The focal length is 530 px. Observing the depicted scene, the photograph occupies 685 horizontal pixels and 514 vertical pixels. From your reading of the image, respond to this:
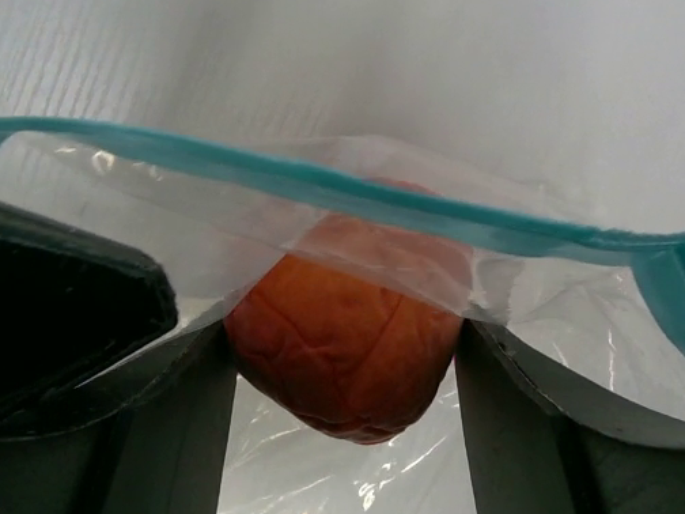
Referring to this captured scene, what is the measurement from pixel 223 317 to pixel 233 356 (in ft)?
0.034

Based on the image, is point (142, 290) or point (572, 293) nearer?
point (142, 290)

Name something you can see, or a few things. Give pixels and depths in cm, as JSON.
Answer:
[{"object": "orange fruit", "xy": [335, 317], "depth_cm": 10.9}, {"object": "zip-top bag", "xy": [579, 303], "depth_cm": 19.8}, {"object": "light blue zip strip", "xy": [335, 188], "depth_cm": 18.3}]

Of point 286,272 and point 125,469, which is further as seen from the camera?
point 286,272

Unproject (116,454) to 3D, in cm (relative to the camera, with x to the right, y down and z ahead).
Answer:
(-3.0, 2.6, 7.2)

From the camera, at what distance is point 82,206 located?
190 mm

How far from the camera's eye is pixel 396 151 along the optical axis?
0.616 feet

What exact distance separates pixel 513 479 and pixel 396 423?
0.086 feet

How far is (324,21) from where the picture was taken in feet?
0.595

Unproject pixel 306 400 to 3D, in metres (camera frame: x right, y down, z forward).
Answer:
(-0.007, 0.029, 0.111)

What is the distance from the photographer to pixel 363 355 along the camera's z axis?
0.108 metres

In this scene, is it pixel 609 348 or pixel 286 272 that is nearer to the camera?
pixel 286 272

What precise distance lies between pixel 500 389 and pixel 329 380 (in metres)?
0.034

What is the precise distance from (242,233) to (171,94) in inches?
2.13

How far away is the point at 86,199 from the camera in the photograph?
190 mm

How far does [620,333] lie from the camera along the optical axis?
201mm

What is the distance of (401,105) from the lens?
0.612 feet

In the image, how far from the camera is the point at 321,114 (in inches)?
7.35
